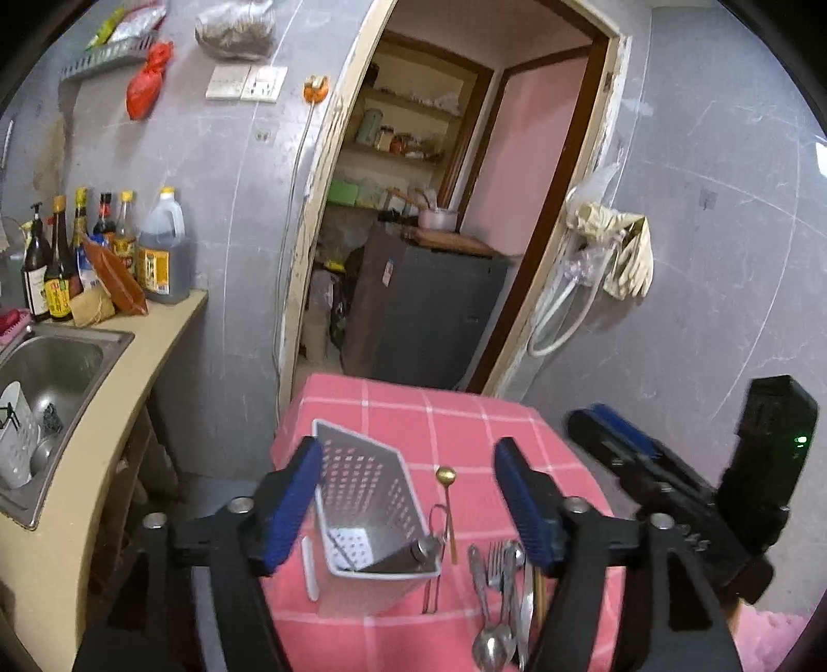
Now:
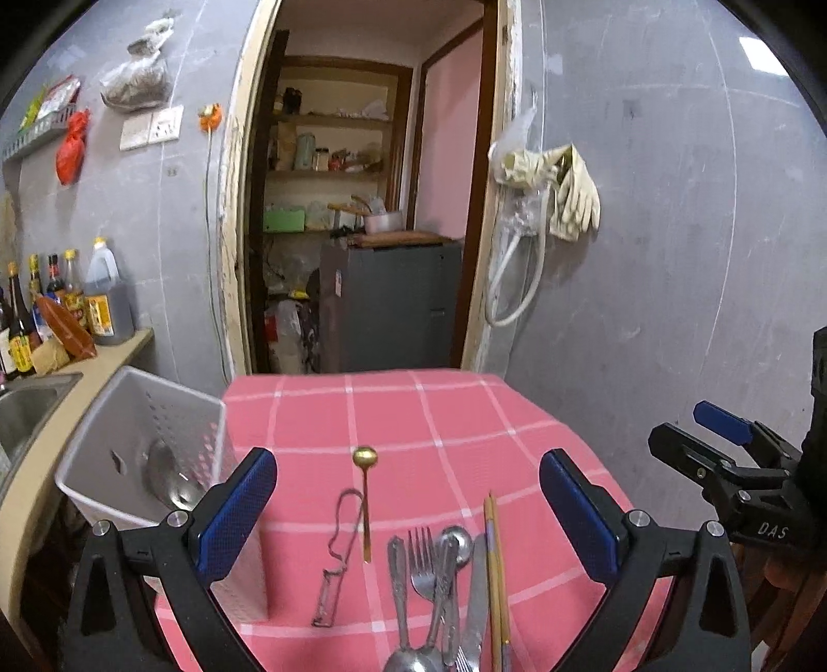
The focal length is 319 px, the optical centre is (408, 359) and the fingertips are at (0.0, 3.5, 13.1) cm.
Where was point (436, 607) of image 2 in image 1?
[504, 597]
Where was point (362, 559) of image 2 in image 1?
[451, 561]
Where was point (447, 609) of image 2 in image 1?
[512, 599]
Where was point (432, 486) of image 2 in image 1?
[495, 506]
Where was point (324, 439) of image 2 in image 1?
[407, 453]
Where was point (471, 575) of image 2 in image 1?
[524, 577]
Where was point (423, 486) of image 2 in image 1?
[489, 505]
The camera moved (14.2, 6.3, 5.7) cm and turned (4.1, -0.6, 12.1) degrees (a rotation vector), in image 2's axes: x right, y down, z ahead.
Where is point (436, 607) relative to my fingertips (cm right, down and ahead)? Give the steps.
Match in image 1: (504, 597)
Lens distortion: too large to triangulate
Estimated depth ≈ 18.9 cm
Right of the camera ≈ 2.1 cm
Down from the camera ≈ 18.9 cm
From the fingertips = (right, down, depth) - fingertips = (2.1, 18.9, 18.9) - (0.0, 3.5, 13.1) = (2.1, 15.4, 5.8) cm
Between the fingers? no
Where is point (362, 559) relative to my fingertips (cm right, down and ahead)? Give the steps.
Match in image 1: (451, 561)
Lens distortion: too large to triangulate
Estimated depth ≈ 23.5 cm
Right of the camera ≈ -4.0 cm
Down from the camera ≈ 17.2 cm
From the fingertips = (right, down, depth) - fingertips = (-4.0, 17.2, 23.5) - (0.0, 3.5, 13.1) = (-4.0, 13.7, 10.4) cm
Between the fingers? no
